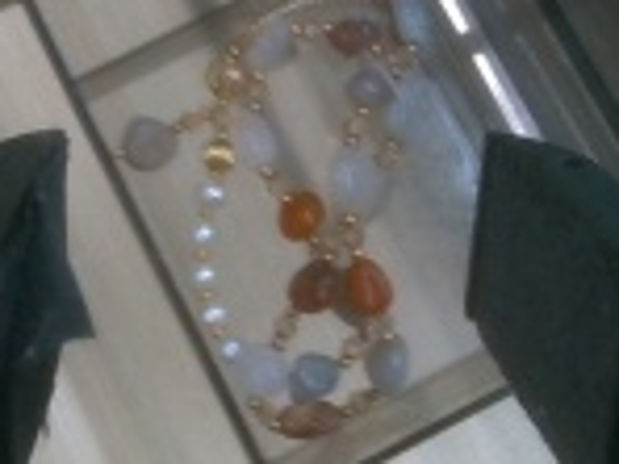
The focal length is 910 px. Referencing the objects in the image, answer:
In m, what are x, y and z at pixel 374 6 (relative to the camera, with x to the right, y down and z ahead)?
(0.011, -0.041, 0.165)

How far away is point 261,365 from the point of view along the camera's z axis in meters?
0.156

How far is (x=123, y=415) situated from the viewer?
22.0 cm

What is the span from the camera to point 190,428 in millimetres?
223

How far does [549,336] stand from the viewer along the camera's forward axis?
0.305 feet

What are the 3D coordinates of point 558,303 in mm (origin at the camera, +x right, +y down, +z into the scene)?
(23, 6, 91)

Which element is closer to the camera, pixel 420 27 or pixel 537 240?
pixel 537 240

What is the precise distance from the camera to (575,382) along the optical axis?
0.088m

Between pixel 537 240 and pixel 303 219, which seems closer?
pixel 537 240

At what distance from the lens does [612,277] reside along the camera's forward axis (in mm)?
81

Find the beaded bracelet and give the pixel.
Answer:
[307, 215]

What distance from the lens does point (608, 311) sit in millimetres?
82

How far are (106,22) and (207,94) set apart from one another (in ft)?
0.260

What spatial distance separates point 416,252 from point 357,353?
2.1 cm

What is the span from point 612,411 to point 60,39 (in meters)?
0.178

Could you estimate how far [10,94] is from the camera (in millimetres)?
219

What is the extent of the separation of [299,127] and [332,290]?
0.029 meters
